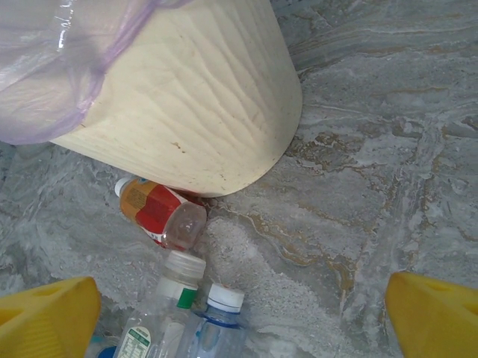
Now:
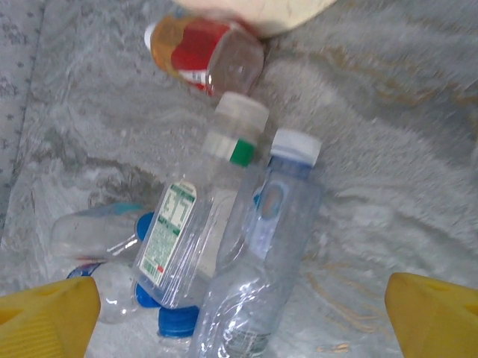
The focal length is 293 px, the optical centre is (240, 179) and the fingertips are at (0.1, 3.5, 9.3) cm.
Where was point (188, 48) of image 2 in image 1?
[149, 213]
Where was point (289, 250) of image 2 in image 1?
out of view
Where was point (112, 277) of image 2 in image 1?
out of view
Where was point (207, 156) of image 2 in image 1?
[159, 302]
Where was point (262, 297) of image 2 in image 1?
out of view
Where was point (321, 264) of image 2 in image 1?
out of view
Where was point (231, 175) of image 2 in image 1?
[178, 317]
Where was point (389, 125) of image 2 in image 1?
[291, 279]
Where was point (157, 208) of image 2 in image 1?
[118, 349]
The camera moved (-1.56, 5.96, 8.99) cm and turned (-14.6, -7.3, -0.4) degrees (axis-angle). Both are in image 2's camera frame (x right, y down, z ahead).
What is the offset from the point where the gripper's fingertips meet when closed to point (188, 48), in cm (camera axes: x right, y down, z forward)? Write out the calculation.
Same point in image 1: (149, 213)
Lens distortion: small
Without the rotation = (149, 213) rotated by (14.6, 7.3, 0.4) degrees = (189, 137)
Parallax in y = 137 - 48 = 89 px
Pixels from centre = 137 - 179 = -42 px
Depth = (focal length * move down - pixels from centre * move ahead) / parallax = (293 * 5.96 - (-42) * 8.99) / 89 = (1746.28 - (-377.58)) / 89 = 2123.86 / 89 = 23.9 cm
Right of the camera = (x - centre x) * depth / focal length = (188 - 240) * 23.9 / 293 = -4.2 cm
Down from the camera = (y - centre y) * depth / focal length = (48 - 179) * 23.9 / 293 = -10.7 cm
Offset = (right, down, depth) - fingertips = (-4.2, -10.7, 23.9) - (0.1, 3.5, 9.3) = (-4.3, -14.2, 14.6) cm
Between the fingers? no
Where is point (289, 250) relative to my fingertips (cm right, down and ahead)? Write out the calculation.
Same point in image 1: out of view, so can't triangulate
Estimated depth: about 18.4 cm
Right of the camera = (x - centre x) * depth / focal length = (289 - 240) * 18.4 / 293 = 3.1 cm
Down from the camera = (y - centre y) * depth / focal length = (250 - 179) * 18.4 / 293 = 4.5 cm
Offset = (right, down, depth) - fingertips = (3.1, 4.5, 18.4) - (0.1, 3.5, 9.3) = (3.0, 1.0, 9.1) cm
Between the fingers? no
